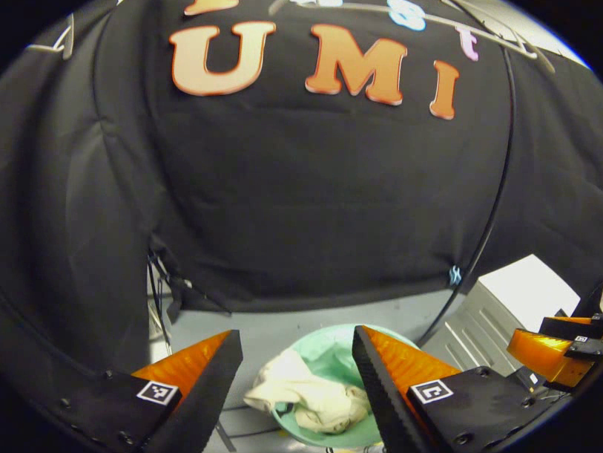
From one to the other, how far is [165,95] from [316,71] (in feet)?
1.610

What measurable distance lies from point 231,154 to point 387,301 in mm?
1105

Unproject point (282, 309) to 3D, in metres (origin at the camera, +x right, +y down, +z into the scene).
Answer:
(-0.089, 0.462, 1.101)

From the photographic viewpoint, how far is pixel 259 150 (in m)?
0.729

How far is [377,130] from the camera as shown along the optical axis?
28.86 inches

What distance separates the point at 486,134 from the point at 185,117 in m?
1.171

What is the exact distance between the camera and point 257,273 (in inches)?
39.76

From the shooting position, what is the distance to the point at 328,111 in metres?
0.688

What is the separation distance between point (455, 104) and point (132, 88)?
1161 mm

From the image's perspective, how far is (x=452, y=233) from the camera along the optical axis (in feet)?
3.209

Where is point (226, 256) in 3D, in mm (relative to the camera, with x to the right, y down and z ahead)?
(-309, 141, 940)

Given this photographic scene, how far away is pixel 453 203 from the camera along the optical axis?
880 millimetres

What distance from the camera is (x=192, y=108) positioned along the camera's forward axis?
60.3cm

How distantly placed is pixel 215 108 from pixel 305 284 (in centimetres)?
91.2

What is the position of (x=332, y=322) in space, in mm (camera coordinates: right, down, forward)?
(153, 527, 1058)

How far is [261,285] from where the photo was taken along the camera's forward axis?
1.053 m

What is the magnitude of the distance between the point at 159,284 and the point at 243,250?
0.409 m

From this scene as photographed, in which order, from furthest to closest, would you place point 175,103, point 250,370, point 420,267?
point 420,267 → point 250,370 → point 175,103

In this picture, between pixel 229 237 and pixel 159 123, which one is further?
pixel 229 237

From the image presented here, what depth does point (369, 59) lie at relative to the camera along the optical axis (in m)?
0.587

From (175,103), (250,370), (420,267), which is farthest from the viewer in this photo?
(420,267)

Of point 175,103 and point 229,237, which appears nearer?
point 175,103

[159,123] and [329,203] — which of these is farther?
[329,203]
